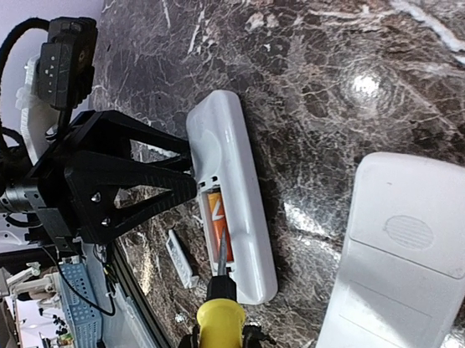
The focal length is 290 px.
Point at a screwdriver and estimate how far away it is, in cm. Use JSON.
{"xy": [220, 317], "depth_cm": 9.8}
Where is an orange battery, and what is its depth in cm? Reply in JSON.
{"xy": [216, 209], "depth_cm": 17.4}
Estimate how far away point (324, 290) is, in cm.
13.6
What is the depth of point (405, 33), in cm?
8.6
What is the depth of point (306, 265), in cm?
14.4
